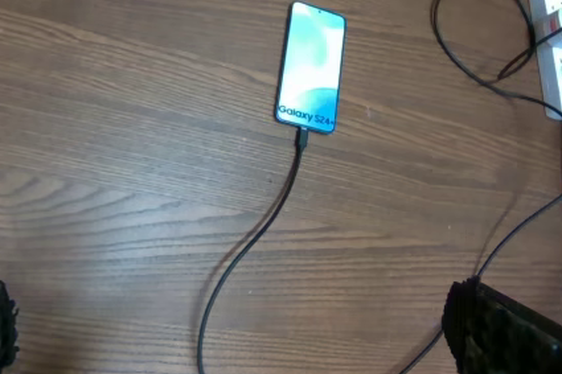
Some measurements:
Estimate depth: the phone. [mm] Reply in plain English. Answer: Along the camera's viewing axis, the phone is 502 millimeters out.
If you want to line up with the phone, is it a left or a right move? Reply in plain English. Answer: Relative to the gripper, the phone is on the right.
